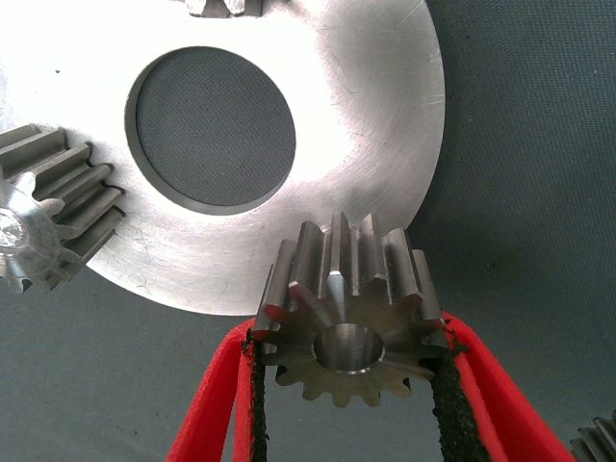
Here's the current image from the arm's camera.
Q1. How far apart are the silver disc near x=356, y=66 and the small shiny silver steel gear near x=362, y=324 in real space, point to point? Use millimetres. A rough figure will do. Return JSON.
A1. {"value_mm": 68}

